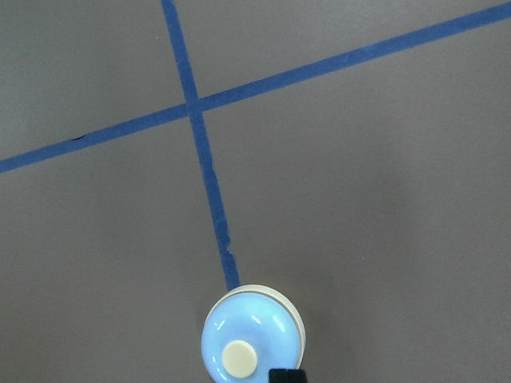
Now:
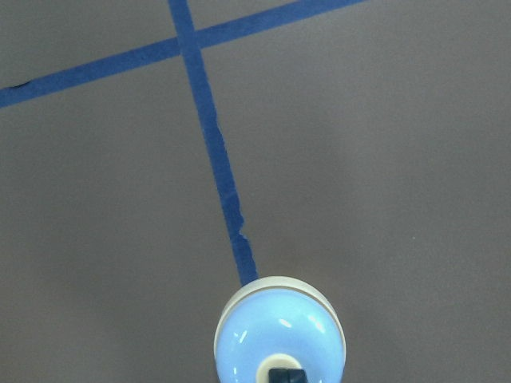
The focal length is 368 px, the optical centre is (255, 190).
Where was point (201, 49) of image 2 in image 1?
[202, 112]
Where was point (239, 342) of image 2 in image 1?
[217, 329]
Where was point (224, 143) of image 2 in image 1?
[218, 181]
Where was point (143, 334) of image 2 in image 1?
[154, 325]
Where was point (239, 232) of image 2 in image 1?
[227, 249]
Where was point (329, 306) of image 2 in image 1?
[290, 308]
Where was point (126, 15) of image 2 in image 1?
[151, 88]
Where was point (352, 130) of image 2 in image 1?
[314, 172]
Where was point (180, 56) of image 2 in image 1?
[187, 117]
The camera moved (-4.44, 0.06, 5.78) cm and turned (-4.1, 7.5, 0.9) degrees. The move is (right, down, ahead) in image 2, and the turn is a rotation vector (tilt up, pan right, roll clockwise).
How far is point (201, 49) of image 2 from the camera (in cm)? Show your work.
In image 1: (202, 112)
Lens distortion: small
Without the rotation = (202, 112) rotated by (4.1, -7.5, -0.9) degrees = (149, 83)
Shift in x = 149 - 201 = -52 px
Pixels from centre = 149 - 255 = -106 px
Depth = (focal length * move right - pixels from centre * move ahead) / shift = (368 * (-4.44) - (-106) * 5.78) / (-52) = (-1633.92 - (-612.68)) / (-52) = -1021.24 / (-52) = 19.6 cm
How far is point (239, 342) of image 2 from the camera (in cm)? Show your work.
In image 1: (217, 329)
Lens distortion: small
Without the rotation = (217, 329) rotated by (4.1, -7.5, -0.9) degrees = (171, 303)
Shift in x = 171 - 239 = -68 px
Pixels from centre = 171 - 255 = -84 px
Depth = (focal length * move right - pixels from centre * move ahead) / shift = (368 * (-4.44) - (-84) * 5.78) / (-68) = (-1633.92 - (-485.52)) / (-68) = -1148.4 / (-68) = 16.9 cm
